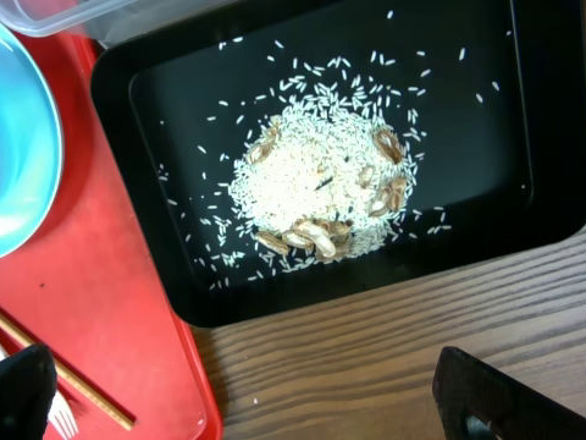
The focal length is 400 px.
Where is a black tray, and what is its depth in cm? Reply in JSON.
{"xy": [507, 171], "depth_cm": 26.8}
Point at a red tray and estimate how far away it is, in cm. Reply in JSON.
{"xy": [75, 286], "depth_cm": 30.9}
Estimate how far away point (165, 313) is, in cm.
31.1
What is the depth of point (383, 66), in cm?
25.3
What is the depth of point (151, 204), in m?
0.270
